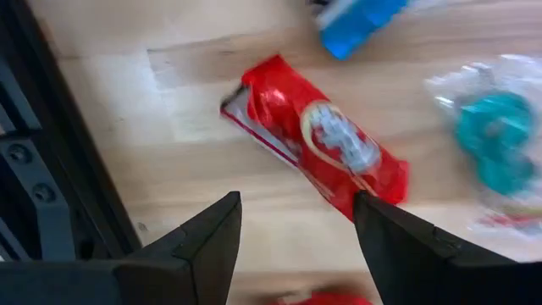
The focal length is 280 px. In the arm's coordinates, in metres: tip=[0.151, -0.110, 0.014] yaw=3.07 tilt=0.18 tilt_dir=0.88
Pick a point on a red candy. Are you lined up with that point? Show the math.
Red candy: pixel (318, 139)
Spot straight below the gripper: (300, 166)
Gap right in the image ≈ 0.006 m
Gap up in the image ≈ 0.025 m
Image right, in the arm's axes = (cos(yaw), sin(yaw)) = (cos(3.07), sin(3.07)) = (-0.997, 0.072)
Image up, in the arm's axes = (-sin(yaw), cos(yaw)) = (-0.072, -0.997)
Move = gap right × image right + gap up × image up = 0.006 × (-0.997, 0.072) + 0.025 × (-0.072, -0.997) = (-0.008, -0.024) m
Target = tip + move = (0.151, -0.110) + (-0.008, -0.024) = (0.143, -0.134) m
Distance to move = √((-0.008)² + (-0.024)²) = 0.025 m
Lined up (within 0.02 m)? 0.025 ≥ 0.02, so no
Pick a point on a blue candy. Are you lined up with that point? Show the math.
Blue candy: pixel (364, 17)
Spot straight below the gripper: (300, 166)
Gap right in the image ≈ 0.018 m
Gap up in the image ≈ 0.066 m
Image right, in the arm's axes = (cos(yaw), sin(yaw)) = (cos(3.07), sin(3.07)) = (-0.997, 0.072)
Image up, in the arm's axes = (-sin(yaw), cos(yaw)) = (-0.072, -0.997)
Move = gap right × image right + gap up × image up = 0.018 × (-0.997, 0.072) + 0.066 × (-0.072, -0.997) = (-0.023, -0.065) m
Target = tip + move = (0.151, -0.110) + (-0.023, -0.065) = (0.128, -0.175) m
Distance to move = √((-0.023)² + (-0.065)²) = 0.069 m
Lined up (within 0.02 m)? 0.069 ≥ 0.02, so no
